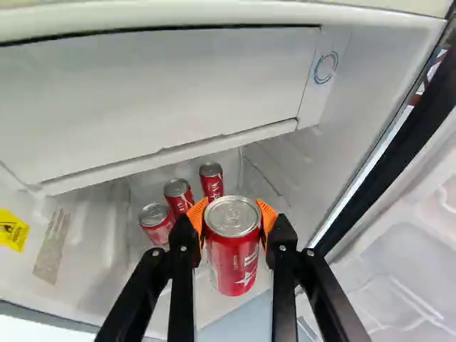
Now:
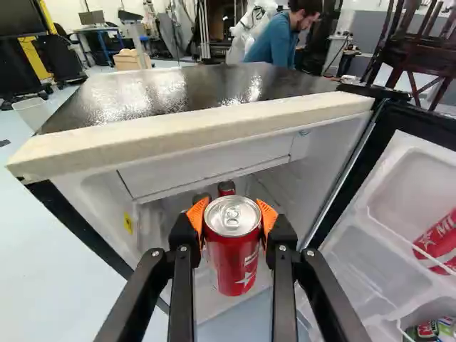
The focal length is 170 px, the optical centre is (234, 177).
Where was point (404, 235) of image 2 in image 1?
out of view
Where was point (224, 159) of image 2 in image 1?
[192, 116]
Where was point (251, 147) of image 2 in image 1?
[238, 96]
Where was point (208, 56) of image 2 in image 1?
hidden
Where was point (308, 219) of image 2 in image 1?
[320, 212]
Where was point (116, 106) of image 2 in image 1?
out of view
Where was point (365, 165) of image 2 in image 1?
[427, 121]
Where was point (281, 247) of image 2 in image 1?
on the gripper
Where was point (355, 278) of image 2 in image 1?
[396, 296]
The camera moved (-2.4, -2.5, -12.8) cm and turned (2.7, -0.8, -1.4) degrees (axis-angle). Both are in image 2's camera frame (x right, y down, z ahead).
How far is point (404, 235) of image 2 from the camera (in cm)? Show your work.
Same point in image 1: out of view, so can't triangulate
Estimated depth ~ 27.4 cm
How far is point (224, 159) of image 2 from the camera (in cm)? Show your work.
Same point in image 1: (192, 116)
Lens distortion: small
With the camera's turn undone = (192, 116) rotated by (-2.7, 0.8, 1.4) degrees = (197, 124)
Disparity in y = 124 - 159 = -35 px
Pixels from centre = 124 - 177 = -53 px
Depth = (focal length * move down - pixels from centre * move ahead) / disparity = (170 * (-2.5) - (-53) * (-12.8)) / (-35) = (-425 - 678.4) / (-35) = -1103.4 / (-35) = 31.5 cm
